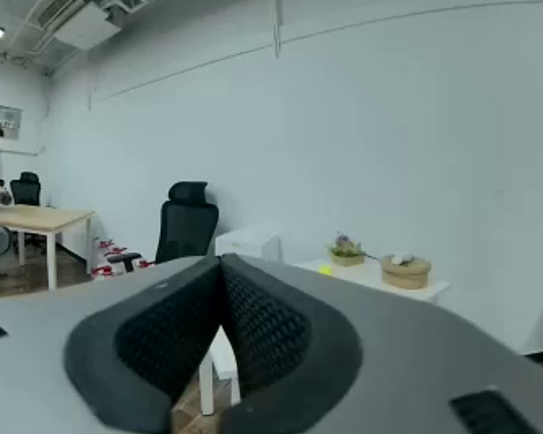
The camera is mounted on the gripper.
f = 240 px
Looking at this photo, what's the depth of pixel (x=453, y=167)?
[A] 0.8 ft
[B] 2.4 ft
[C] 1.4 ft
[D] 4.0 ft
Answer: [D] 4.0 ft
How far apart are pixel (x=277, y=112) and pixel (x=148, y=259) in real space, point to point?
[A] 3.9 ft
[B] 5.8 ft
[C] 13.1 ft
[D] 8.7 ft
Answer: [B] 5.8 ft
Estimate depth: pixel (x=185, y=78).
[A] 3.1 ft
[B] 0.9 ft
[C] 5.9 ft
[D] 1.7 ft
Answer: [C] 5.9 ft
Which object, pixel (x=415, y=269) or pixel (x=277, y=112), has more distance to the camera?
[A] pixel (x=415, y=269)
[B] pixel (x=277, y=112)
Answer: [B] pixel (x=277, y=112)
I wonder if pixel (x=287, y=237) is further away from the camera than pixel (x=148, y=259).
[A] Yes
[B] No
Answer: [B] No
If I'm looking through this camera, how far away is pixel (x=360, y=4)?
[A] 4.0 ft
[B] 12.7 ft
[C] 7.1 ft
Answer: [A] 4.0 ft
